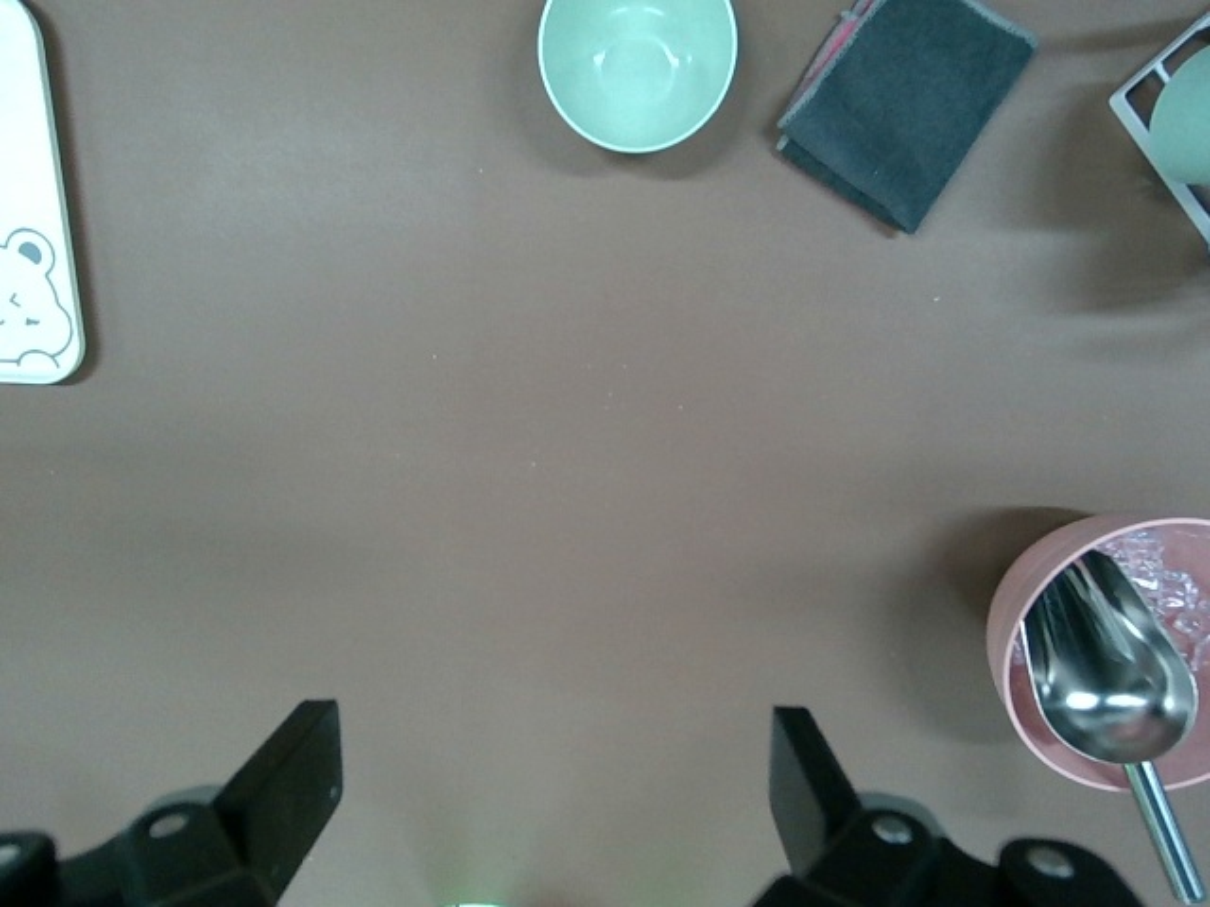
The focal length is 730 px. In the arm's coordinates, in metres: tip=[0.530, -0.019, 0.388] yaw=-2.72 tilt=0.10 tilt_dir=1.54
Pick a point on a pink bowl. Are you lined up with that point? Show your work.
Pink bowl: at (1035, 571)
Going straight down, the gripper lands at: (611, 431)
Error right in the image ~ 0.285 m
Error up in the image ~ -0.086 m
Image right, in the arm's axes = (cos(yaw), sin(yaw)) = (cos(-2.72), sin(-2.72)) = (-0.912, -0.409)
Image up, in the arm's axes = (-sin(yaw), cos(yaw)) = (0.409, -0.912)
Move = error right * image right + error up * image up = 0.285 * (-0.912, -0.409) + (-0.086) * (0.409, -0.912) = (-0.295, -0.038) m
New position = tip + move = (0.530, -0.019) + (-0.295, -0.038) = (0.235, -0.057) m
Length of the move = sqrt((-0.295)**2 + (-0.038)**2) = 0.297 m
Lined up (within 0.02 m)? 0.297 >= 0.02, so no
